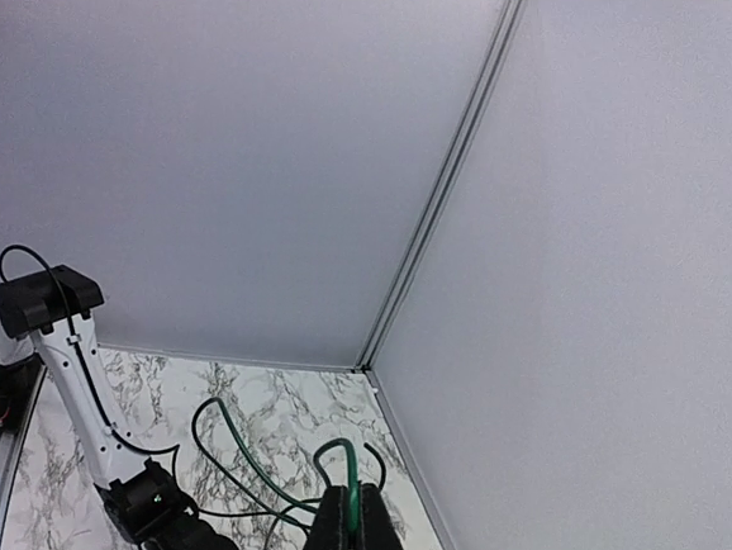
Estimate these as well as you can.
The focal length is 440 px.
- What's the spatial distance between point (x=527, y=423) and point (x=347, y=13) (inches)? Round it. Reply in plain English.
- Just about 29 inches.
- Depth check: which is nearer the camera, point (x=347, y=13) or point (x=645, y=165)? Reply in plain English.
- Point (x=645, y=165) is the nearer one.
- Looking at this photo, would you say point (x=589, y=23) is nearer to the camera than point (x=93, y=271)?
- Yes.
- What is the direct line distance between point (x=93, y=271) and point (x=603, y=479) (inches)? Round it. Reply in plain English.
- Estimated: 37 inches.
- How far is point (x=603, y=479) from me, looking through this camera (inches)? Round it. Reply in plain English.
- The camera is 18 inches from point (x=603, y=479).
